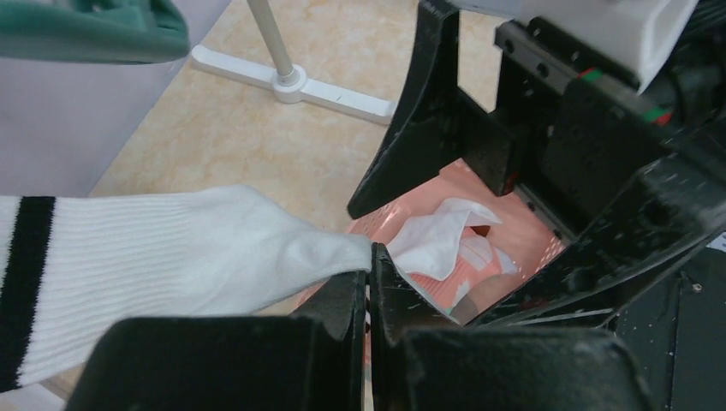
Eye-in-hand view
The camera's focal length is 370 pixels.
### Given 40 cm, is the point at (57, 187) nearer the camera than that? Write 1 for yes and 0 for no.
0

